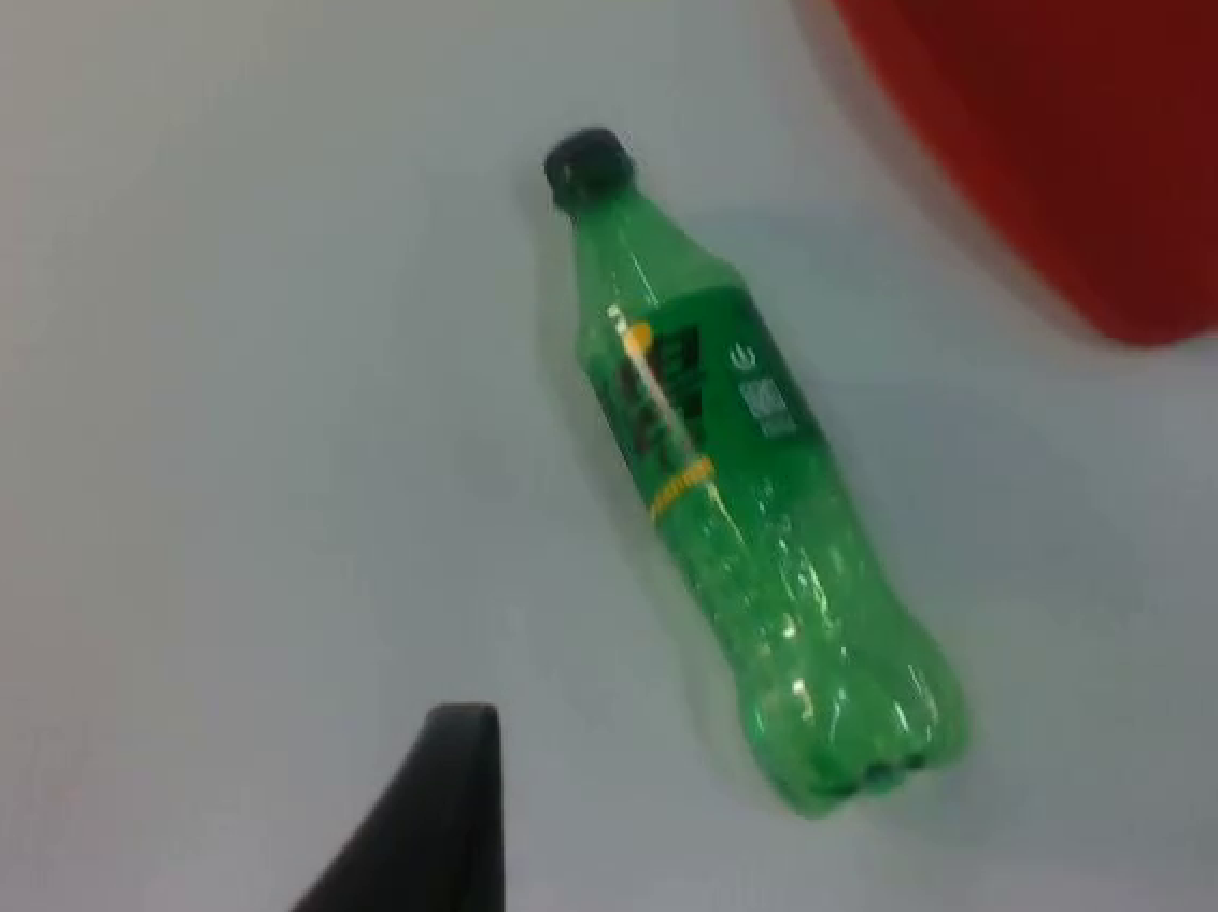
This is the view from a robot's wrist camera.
<question>Judging by the image, how wide do you think the black cap is? (Unit: cm) Format: JSON</question>
<answer>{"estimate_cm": 2.7}</answer>
<question>how long is the thing, the bottle
(Unit: cm) Format: JSON</question>
<answer>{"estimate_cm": 23.7}</answer>
<question>Let me know whether the bottle exceeds 8.2 centimeters in width. Format: JSON</question>
<answer>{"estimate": false}</answer>
